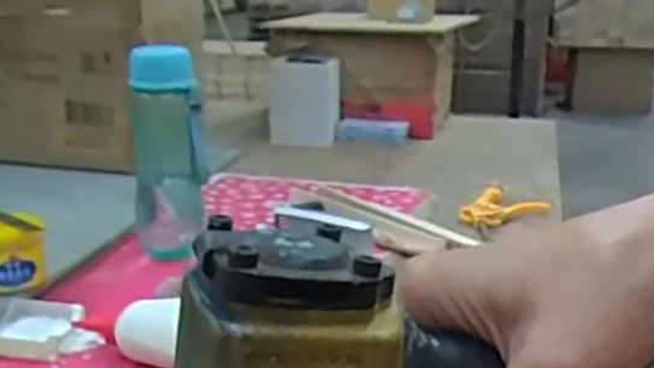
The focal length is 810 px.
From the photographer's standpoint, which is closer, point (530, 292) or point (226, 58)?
point (530, 292)

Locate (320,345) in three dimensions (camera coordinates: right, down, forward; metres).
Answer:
(-0.002, 0.044, 0.219)

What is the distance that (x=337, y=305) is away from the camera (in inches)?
8.82

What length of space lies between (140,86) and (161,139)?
2.47 inches

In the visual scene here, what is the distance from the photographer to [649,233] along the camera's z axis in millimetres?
256

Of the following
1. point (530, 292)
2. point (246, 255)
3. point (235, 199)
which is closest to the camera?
point (246, 255)

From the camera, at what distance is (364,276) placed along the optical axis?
226mm

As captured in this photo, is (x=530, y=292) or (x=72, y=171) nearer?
(x=530, y=292)

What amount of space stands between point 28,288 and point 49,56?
47.4cm

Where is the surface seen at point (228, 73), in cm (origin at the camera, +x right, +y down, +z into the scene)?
(-31.5, -35.4, 259.4)

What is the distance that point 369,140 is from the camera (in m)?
1.459

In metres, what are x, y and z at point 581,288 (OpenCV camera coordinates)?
(0.078, 0.032, 0.246)

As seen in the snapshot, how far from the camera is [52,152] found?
123.9 cm

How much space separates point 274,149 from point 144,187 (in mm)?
541

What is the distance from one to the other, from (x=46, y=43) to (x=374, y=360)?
103.9 centimetres

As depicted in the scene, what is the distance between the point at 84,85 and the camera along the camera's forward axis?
3.899 feet

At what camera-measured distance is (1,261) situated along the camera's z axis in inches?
29.86

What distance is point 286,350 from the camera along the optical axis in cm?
21.6

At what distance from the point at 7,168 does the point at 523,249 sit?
1111 millimetres

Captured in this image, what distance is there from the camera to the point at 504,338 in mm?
258

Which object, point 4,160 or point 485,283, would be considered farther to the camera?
point 4,160

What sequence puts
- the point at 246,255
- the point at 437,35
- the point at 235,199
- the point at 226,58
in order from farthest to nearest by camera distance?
1. the point at 226,58
2. the point at 437,35
3. the point at 235,199
4. the point at 246,255

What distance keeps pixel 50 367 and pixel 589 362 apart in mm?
559
